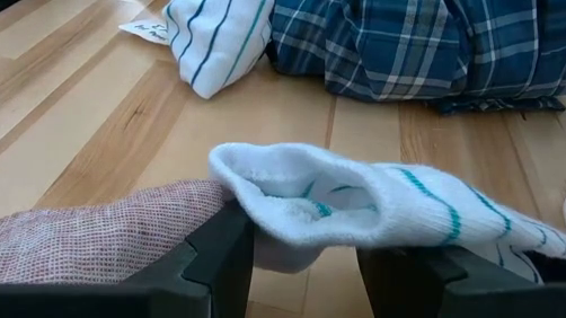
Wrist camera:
Prompt: What depth would a depth sensor at the camera report for the striped sock @ column 298, row 214?
(A) 4.7 cm (B) 8.8 cm (C) 16.7 cm
Response: B

Prompt: Who is nearer to the camera, the surface at column 192, row 74 or the surface at column 18, row 197?
(A) the surface at column 18, row 197 (B) the surface at column 192, row 74
Response: A

Prompt: Let me know the depth of the surface at column 449, row 89.
(A) 84.4 cm (B) 24.4 cm (C) 45.4 cm (D) 157.1 cm
Response: B

Prompt: Camera distance of the surface at column 530, row 59?
(A) 10.5 cm (B) 22.8 cm
Response: B

